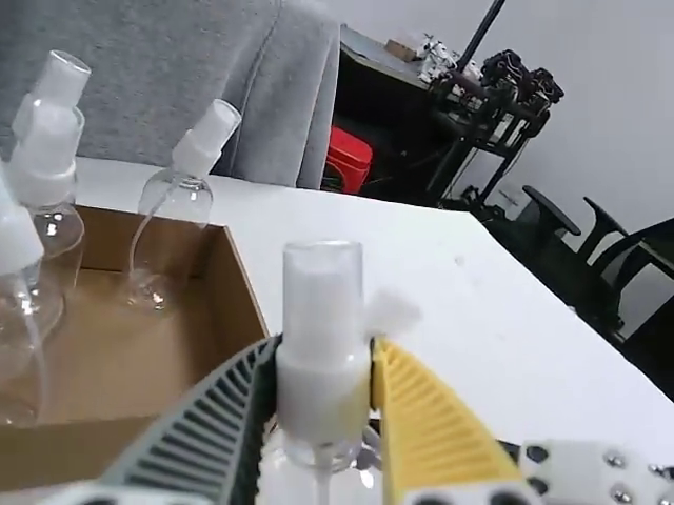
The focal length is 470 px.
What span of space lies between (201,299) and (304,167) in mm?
249

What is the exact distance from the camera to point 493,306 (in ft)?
1.708

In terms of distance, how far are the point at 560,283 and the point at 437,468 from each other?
4.244 feet

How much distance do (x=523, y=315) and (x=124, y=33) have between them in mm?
472

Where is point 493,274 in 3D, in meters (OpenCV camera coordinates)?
(0.191, 0.025, 0.589)

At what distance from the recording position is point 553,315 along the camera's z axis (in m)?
0.557

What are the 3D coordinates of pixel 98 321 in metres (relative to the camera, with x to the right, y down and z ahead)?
(-0.158, 0.044, 0.313)

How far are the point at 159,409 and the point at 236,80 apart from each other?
31.3cm

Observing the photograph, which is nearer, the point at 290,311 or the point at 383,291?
the point at 290,311

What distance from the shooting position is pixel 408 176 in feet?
6.014

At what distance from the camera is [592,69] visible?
1.838 meters

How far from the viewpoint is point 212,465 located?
3.23 inches

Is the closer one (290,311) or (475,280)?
(290,311)

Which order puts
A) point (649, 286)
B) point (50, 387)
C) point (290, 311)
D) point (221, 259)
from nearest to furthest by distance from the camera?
1. point (290, 311)
2. point (50, 387)
3. point (221, 259)
4. point (649, 286)

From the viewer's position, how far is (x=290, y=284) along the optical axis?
10.9cm

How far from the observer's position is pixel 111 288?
0.339m

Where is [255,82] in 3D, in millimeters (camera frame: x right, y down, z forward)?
(-81, -167, 465)

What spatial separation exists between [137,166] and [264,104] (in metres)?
0.139

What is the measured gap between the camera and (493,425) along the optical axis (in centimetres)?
36.2

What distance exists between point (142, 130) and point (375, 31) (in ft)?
6.313

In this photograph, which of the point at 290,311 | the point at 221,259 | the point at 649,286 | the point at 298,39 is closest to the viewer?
the point at 290,311

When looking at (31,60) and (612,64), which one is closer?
(31,60)

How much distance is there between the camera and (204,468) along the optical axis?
0.266 feet
